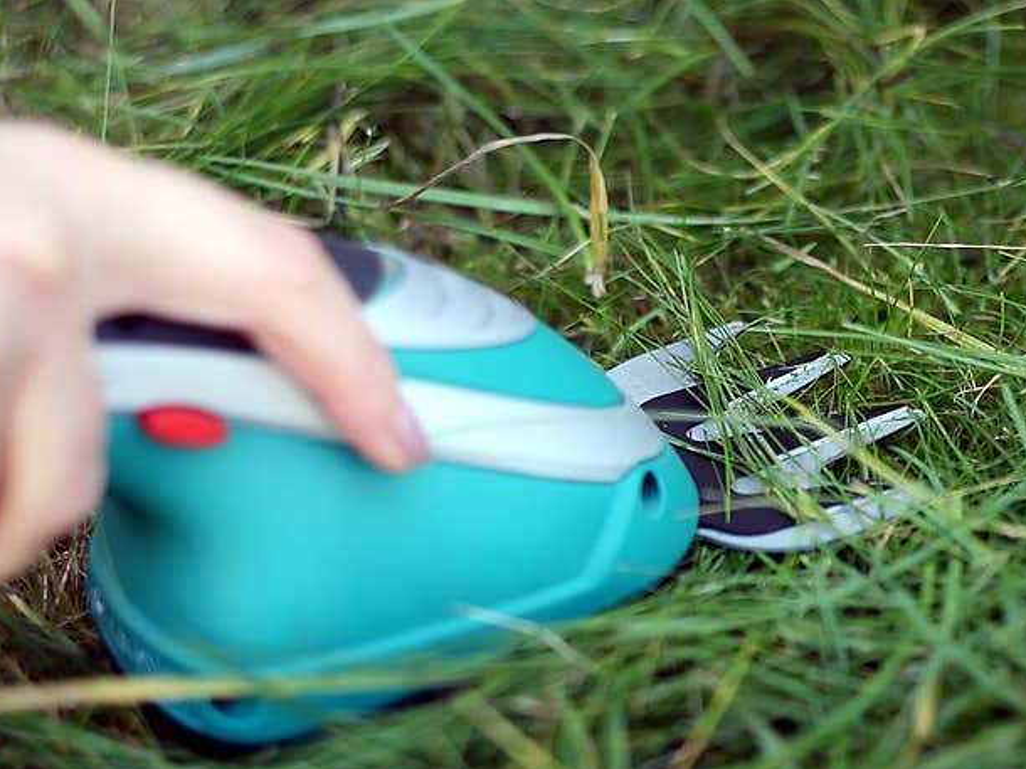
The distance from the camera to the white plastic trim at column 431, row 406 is 24 in.
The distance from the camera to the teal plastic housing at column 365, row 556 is 24 in.
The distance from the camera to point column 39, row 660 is 27 in.
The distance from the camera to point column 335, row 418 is 23 in.
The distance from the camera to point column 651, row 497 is 26 in.
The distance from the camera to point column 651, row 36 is 32 in.
